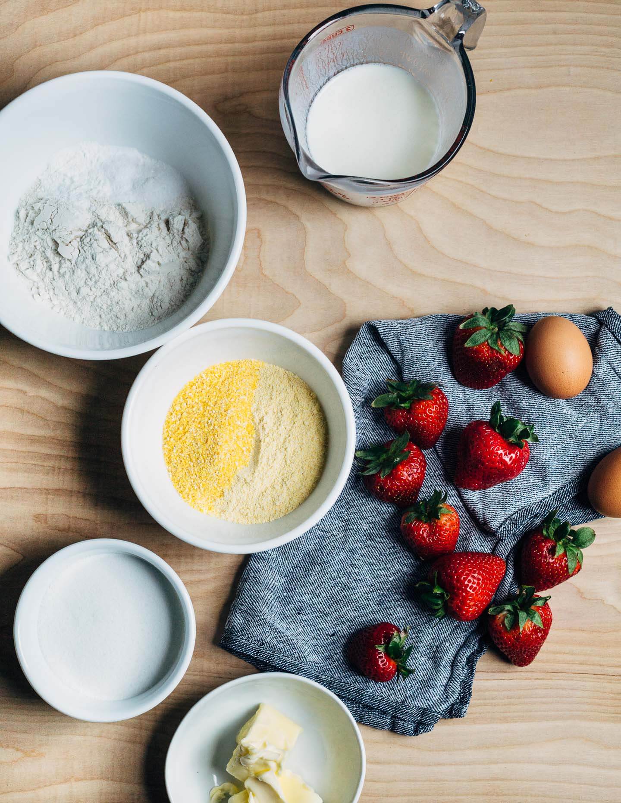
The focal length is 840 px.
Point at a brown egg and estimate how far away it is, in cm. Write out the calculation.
Location: (558, 358)
Edge pixels: (547, 317), (569, 398)
Size in the image = sqrt((569 - 547)**2 + (398 - 317)**2) = 84 px
Actual size ~ 5.6 cm
Distance = focal length * actual size / size in the image = 840 * 5.6 / 84 = 56.0 cm
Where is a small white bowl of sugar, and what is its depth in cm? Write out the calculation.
Location: (104, 630)
Edge pixels: (83, 718), (124, 541)
Size in the image = sqrt((124 - 83)**2 + (718 - 541)**2) = 182 px
Actual size ~ 12.0 cm
Distance = focal length * actual size / size in the image = 840 * 12.0 / 182 = 55.4 cm
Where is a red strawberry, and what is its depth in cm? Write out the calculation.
Location: (462, 584)
Edge pixels: (422, 602), (505, 564)
Size in the image = sqrt((505 - 422)**2 + (602 - 564)**2) = 91 px
Actual size ~ 6.0 cm
Distance = focal length * actual size / size in the image = 840 * 6.0 / 91 = 55.4 cm
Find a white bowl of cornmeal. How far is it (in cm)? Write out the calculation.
Location: (255, 471)
Edge pixels: (161, 524), (316, 348)
Size in the image = sqrt((316 - 161)**2 + (524 - 348)**2) = 235 px
Actual size ~ 15.4 cm
Distance = focal length * actual size / size in the image = 840 * 15.4 / 235 = 55.0 cm
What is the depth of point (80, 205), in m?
0.531
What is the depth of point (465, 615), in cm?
55.3
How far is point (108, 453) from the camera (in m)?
0.573
